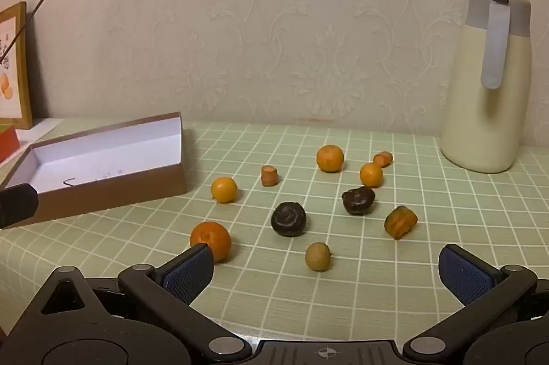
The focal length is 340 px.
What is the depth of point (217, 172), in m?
0.505
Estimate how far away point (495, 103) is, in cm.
44.0
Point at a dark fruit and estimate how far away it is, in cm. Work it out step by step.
Pixel: (287, 218)
Edge pixels: (271, 219), (306, 219)
Apparent size = 306 - 271 = 35 px
Physical size ≈ 4.0 cm
Depth = focal length · physical size / apparent size = 340 · 4.0 / 35 = 38.9 cm
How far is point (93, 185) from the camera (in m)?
0.390
